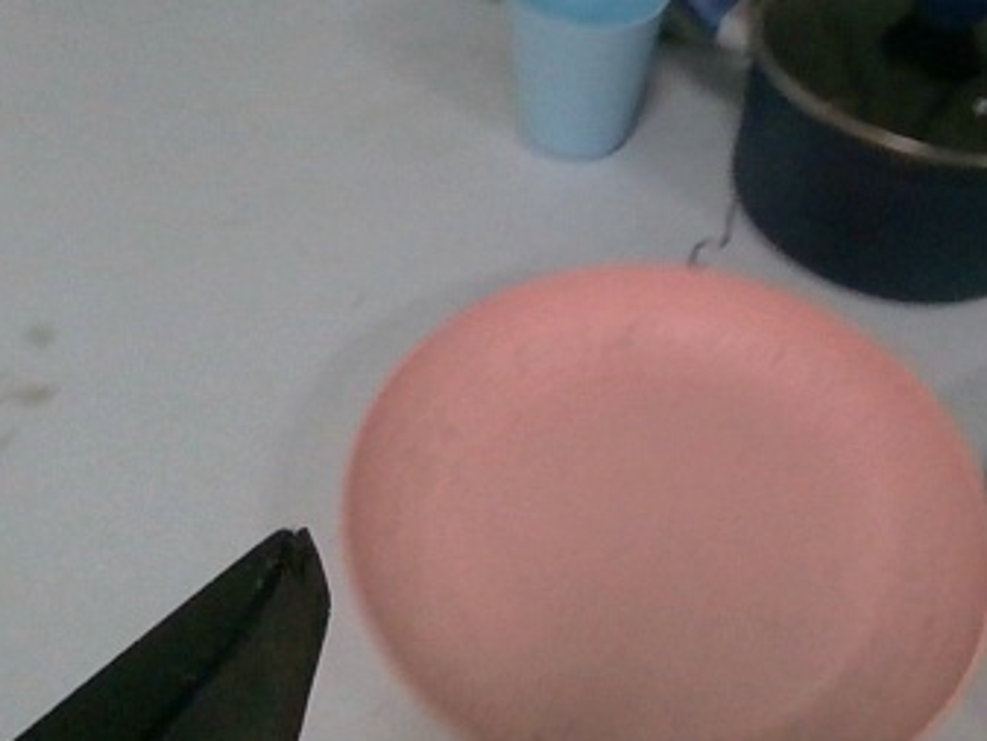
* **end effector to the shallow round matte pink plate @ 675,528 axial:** 25.0 centimeters
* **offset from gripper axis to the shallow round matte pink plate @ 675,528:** left by 0.7 centimeters; down by 21.8 centimeters
